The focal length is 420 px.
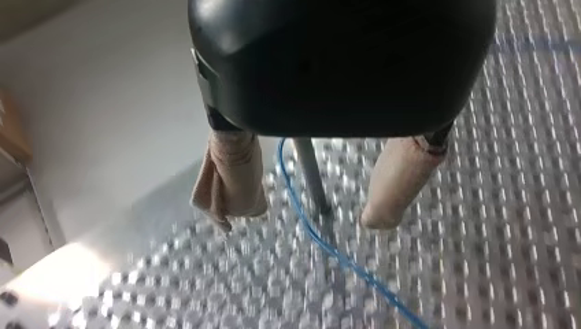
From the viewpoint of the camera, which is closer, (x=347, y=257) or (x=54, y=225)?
(x=347, y=257)

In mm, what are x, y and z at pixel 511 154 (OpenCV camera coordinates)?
(164, -18, 316)

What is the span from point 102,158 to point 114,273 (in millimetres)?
1169

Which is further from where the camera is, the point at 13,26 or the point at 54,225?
the point at 13,26

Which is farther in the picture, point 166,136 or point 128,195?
point 166,136

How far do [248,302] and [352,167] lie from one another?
13.3 centimetres

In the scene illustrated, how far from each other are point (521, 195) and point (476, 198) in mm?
30

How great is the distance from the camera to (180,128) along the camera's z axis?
1.383m

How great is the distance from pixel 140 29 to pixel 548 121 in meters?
1.761

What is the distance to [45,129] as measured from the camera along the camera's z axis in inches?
58.47

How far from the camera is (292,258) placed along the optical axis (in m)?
0.298

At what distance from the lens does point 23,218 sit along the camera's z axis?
50.45 inches

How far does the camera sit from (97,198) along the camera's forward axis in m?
1.277

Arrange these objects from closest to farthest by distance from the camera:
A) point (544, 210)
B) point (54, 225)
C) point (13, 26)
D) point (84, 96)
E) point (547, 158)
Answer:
1. point (544, 210)
2. point (547, 158)
3. point (54, 225)
4. point (84, 96)
5. point (13, 26)

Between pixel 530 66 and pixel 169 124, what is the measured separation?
1214 millimetres

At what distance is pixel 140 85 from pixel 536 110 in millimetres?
1452

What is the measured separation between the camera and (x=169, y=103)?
57.45 inches

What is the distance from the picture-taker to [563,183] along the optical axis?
295mm

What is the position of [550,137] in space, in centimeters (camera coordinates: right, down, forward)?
(19.5, -3.0, 31.9)

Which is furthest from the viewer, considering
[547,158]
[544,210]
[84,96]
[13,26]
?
[13,26]

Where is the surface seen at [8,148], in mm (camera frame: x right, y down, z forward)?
(-905, -91, 1318)

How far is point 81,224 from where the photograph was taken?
1.232 metres

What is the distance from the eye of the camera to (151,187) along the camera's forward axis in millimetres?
1264
